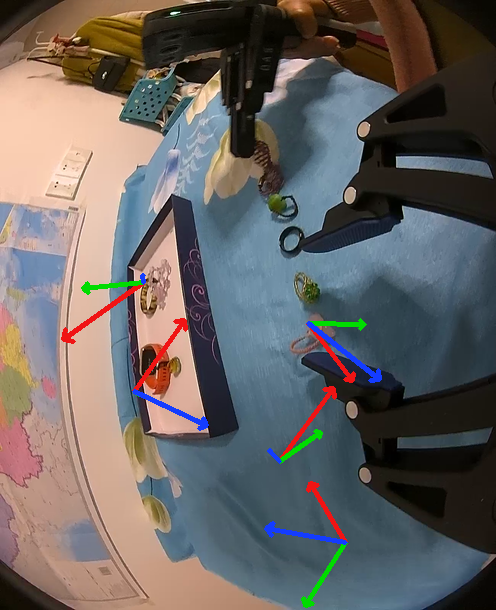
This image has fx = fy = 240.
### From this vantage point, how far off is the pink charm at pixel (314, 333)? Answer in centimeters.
15.4 cm

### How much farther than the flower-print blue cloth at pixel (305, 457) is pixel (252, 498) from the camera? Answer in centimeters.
2.6 cm

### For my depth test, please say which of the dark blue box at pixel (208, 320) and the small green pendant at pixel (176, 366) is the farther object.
The small green pendant

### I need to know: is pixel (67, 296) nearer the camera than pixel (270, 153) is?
No

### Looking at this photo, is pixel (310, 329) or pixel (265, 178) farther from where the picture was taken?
Pixel (265, 178)

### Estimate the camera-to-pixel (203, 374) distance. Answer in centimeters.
20.0 cm

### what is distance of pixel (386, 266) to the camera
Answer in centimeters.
12.1 cm

